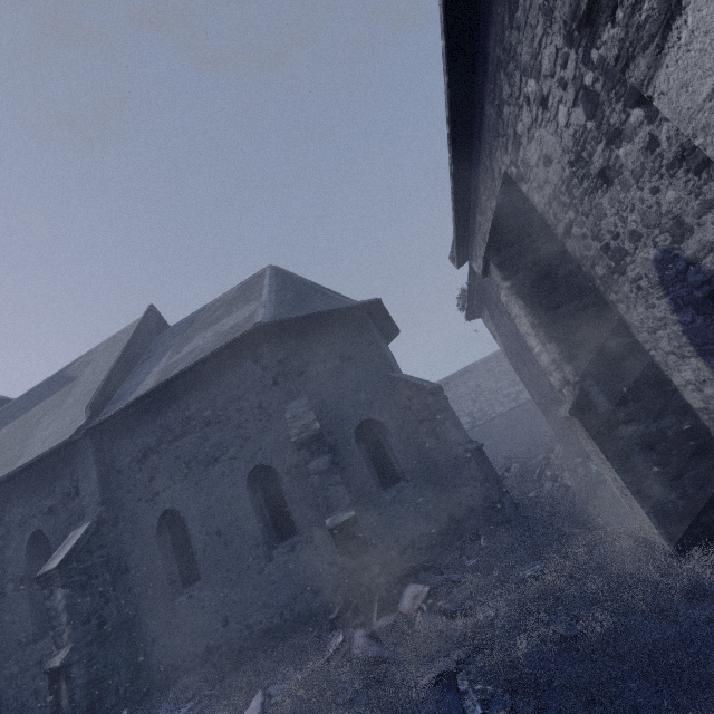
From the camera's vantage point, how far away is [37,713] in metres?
8.87

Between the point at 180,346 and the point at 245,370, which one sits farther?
the point at 180,346

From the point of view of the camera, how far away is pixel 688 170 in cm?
288

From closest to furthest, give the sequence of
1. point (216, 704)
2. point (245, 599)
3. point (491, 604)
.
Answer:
point (491, 604) → point (216, 704) → point (245, 599)

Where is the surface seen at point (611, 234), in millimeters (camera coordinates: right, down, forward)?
(2948, -1413, 4129)

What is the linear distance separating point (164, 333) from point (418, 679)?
1496 cm

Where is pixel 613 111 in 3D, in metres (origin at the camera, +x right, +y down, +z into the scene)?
(2.34, -2.24, 3.26)

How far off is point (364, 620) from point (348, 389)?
17.0 ft

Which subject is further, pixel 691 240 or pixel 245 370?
pixel 245 370

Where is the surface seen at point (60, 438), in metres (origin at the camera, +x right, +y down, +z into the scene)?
(-8.55, 2.37, 10.30)

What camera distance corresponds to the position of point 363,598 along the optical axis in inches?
260

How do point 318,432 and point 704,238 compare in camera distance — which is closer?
point 704,238

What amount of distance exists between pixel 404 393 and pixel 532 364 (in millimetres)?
5159

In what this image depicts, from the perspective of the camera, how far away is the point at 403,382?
10070 mm

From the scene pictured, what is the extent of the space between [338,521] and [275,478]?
8.71 feet

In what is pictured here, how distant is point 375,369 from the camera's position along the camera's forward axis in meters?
10.5

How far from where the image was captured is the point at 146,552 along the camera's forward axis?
9383 millimetres

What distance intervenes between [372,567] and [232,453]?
4.58 metres

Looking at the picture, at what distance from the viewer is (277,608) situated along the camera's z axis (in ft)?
26.8

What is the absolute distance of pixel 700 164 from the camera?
2.78 meters

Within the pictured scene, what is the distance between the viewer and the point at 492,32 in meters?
4.25

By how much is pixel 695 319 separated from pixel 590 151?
2.04 metres

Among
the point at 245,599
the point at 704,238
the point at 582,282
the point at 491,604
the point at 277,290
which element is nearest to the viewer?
the point at 704,238
